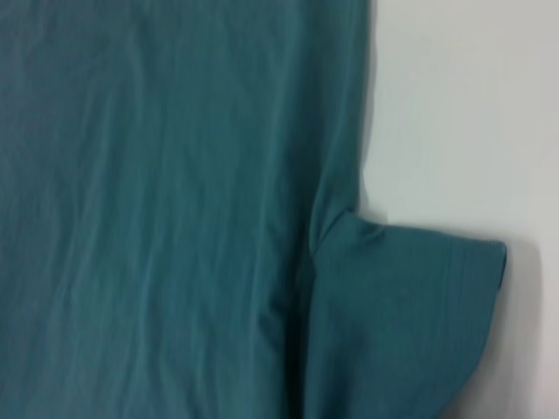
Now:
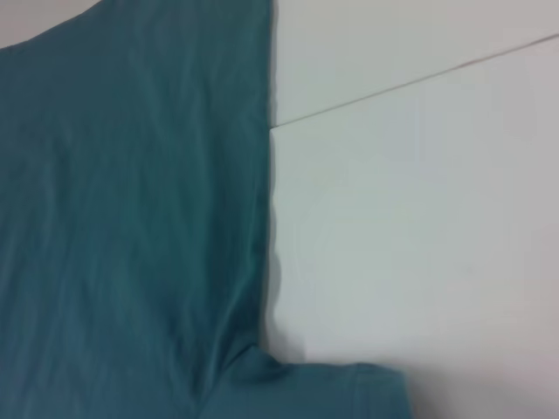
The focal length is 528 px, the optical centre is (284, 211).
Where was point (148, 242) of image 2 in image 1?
[247, 98]
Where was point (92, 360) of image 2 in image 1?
[205, 220]
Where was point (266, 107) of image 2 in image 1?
out of view
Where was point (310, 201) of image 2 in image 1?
[433, 27]
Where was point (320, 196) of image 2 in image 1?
[445, 20]
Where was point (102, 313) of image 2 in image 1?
[209, 174]
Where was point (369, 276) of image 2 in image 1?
[515, 102]
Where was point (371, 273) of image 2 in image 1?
[518, 98]
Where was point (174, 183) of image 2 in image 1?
[268, 32]
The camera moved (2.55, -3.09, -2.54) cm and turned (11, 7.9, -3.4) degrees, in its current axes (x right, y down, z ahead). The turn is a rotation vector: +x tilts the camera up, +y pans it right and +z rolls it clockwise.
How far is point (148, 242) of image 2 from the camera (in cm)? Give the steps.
Same point in image 1: (247, 98)
Lens distortion: small
Without the rotation = (247, 98) rotated by (-11, -7.9, 3.4) degrees = (178, 196)
Disparity in y = 196 - 242 = -46 px
Pixels from centre = 196 - 211 = -15 px
Depth = (focal length * move down - pixels from centre * move ahead) / disparity = (528 * (-3.09) - (-15) * (-2.54)) / (-46) = (-1631.52 - 38.1) / (-46) = -1669.62 / (-46) = 36.3 cm
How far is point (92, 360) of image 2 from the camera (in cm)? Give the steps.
Same point in image 1: (205, 220)
Lens distortion: small
Without the rotation = (205, 220) rotated by (-11, -7.9, 3.4) degrees = (122, 318)
Disparity in y = 318 - 360 = -42 px
Pixels from centre = 318 - 211 = 107 px
Depth = (focal length * move down - pixels from centre * move ahead) / disparity = (528 * (-3.09) - 107 * (-2.54)) / (-42) = (-1631.52 - (-271.78)) / (-42) = -1359.74 / (-42) = 32.4 cm
